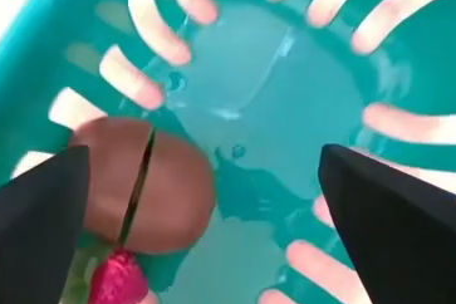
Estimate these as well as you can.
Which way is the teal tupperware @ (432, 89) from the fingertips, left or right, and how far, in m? right by 0.106
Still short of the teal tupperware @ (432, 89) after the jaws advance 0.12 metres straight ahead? No.
